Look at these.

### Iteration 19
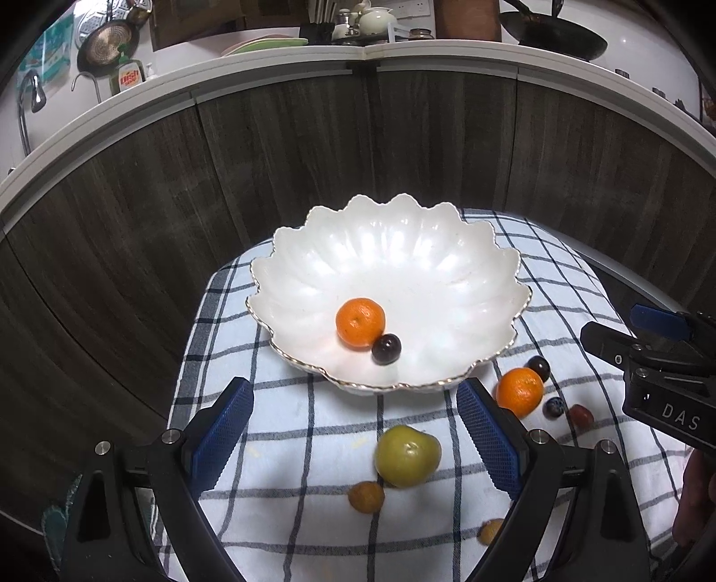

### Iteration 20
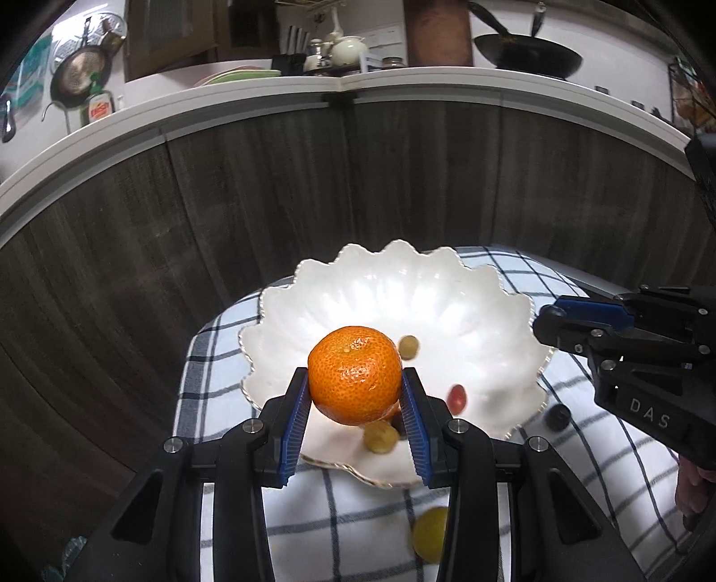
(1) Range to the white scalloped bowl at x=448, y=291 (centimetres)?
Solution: 32.2 centimeters.
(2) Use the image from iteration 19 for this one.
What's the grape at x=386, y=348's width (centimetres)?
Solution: 2.7 centimeters.
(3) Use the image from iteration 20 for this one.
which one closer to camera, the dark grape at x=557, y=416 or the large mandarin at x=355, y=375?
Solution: The large mandarin.
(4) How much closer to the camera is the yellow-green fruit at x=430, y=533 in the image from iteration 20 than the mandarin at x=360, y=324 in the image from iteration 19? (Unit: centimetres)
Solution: 12.3 centimeters.
